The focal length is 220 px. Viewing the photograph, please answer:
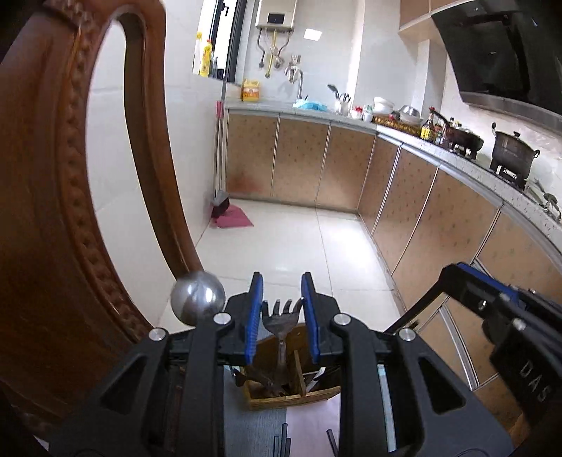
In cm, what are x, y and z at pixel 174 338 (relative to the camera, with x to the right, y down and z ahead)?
(-4.3, 4.6, 7.1)

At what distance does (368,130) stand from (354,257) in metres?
0.947

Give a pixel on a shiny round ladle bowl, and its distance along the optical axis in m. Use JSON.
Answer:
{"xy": [197, 297], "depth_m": 0.213}

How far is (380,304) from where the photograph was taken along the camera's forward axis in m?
1.002

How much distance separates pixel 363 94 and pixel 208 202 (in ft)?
4.816

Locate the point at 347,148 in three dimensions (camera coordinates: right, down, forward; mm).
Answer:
(501, -581, 1519)

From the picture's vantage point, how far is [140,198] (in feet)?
2.015

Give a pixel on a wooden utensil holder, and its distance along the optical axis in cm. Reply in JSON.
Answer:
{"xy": [291, 399], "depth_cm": 20.3}

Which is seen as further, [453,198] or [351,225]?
[351,225]

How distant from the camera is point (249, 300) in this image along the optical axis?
93 mm

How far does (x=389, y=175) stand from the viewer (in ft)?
4.119

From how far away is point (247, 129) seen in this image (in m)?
1.483

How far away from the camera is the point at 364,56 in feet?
4.164

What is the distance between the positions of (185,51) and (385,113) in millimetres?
1387

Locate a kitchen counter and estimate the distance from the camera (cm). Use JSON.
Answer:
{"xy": [454, 162], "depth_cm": 63.9}

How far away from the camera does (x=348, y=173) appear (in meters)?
1.624

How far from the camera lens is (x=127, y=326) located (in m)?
0.135

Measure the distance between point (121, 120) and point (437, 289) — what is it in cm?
71.4

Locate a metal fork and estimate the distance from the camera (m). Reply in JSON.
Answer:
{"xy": [282, 318], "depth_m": 0.114}

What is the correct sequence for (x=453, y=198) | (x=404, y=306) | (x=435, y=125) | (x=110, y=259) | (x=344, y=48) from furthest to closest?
(x=344, y=48)
(x=435, y=125)
(x=404, y=306)
(x=453, y=198)
(x=110, y=259)

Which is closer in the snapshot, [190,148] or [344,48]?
[190,148]
